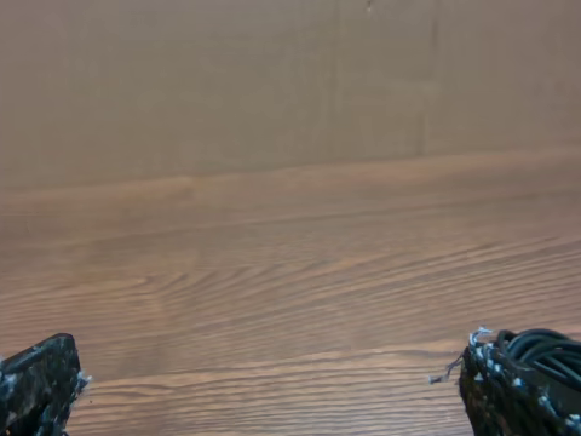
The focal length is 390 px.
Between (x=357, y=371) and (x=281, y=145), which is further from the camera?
(x=281, y=145)

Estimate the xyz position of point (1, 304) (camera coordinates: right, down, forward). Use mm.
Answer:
(-276, 83, 362)

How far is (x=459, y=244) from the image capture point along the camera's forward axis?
0.430 metres

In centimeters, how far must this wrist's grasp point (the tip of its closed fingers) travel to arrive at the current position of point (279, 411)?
19.5

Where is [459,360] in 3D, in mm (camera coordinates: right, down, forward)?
(126, 107, 298)

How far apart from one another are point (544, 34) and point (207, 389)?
0.665 m

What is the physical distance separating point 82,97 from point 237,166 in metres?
0.240

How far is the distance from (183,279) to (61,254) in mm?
160

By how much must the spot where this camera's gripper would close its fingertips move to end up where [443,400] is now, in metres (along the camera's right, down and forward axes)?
(0.109, 0.090, 0.175)

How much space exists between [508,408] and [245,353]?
25.2 cm

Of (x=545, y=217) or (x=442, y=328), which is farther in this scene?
(x=545, y=217)

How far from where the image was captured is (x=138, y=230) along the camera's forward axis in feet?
1.551

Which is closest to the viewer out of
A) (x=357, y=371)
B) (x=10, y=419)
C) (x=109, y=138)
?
(x=10, y=419)

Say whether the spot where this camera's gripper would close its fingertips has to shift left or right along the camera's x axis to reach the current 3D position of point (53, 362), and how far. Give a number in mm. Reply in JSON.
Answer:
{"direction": "left", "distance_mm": 46}

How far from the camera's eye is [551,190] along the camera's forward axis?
1.753 ft

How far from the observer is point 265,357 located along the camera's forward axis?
0.303 meters

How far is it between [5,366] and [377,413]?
0.244m

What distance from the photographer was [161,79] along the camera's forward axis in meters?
0.543

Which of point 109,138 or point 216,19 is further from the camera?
point 109,138

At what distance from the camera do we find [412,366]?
0.295 metres

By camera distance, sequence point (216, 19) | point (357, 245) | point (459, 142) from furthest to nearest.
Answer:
point (459, 142)
point (216, 19)
point (357, 245)

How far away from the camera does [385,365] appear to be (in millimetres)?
296

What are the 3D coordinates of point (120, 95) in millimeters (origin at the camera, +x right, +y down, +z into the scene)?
(-240, -174, 544)

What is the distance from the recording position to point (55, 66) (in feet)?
1.692

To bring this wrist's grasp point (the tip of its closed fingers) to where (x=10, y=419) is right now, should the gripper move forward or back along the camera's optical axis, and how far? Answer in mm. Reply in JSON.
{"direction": "back", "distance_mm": 25}

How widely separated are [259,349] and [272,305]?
5.1cm

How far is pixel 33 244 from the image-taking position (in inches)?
17.79
